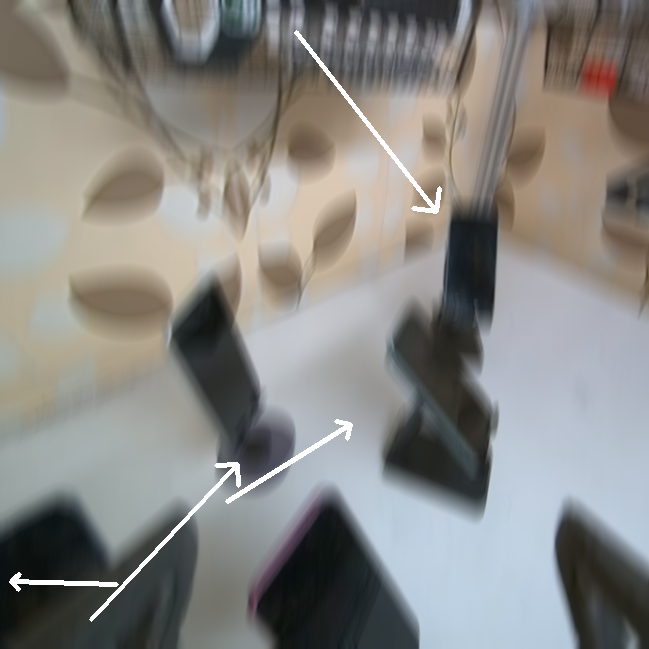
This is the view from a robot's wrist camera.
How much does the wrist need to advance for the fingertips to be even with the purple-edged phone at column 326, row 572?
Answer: 7.0 cm
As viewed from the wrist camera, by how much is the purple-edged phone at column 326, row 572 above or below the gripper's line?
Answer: down 13.4 cm
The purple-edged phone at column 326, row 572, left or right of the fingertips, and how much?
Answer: left 2.9 cm
